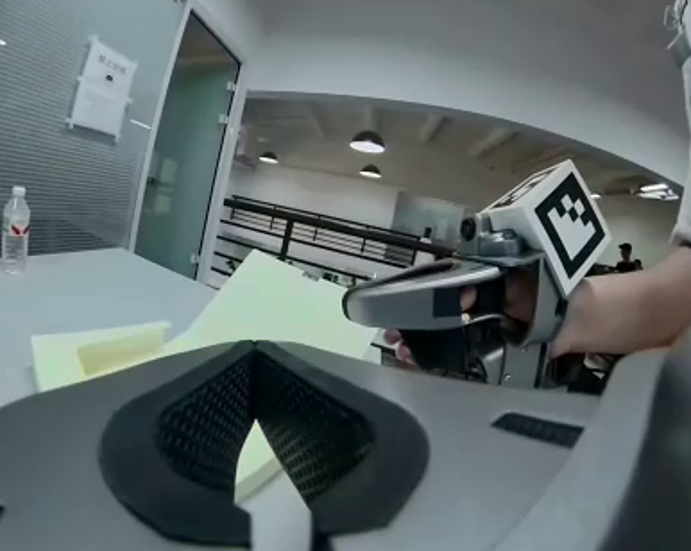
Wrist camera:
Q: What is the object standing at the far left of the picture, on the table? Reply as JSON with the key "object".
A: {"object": "plastic water bottle"}
Q: Please report the distance between the lens and the spot at (260, 297).
A: About 0.54 m.
Q: With the spot at (38, 151) as zero, what's the depth of the spot at (138, 235)?
A: About 0.98 m.
Q: Based on this photo, what's the distance between the spot at (260, 297) and the spot at (330, 160)?
A: About 4.64 m.
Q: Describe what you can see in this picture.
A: Your dark gripper jaws are in front of a grey table with pale yellow-green paper or card pieces, while a person's arm holds another gripper device with a black-and-white marker cube on the right, in a room with glass walls and hanging lamps.
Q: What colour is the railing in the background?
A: The railing is black.
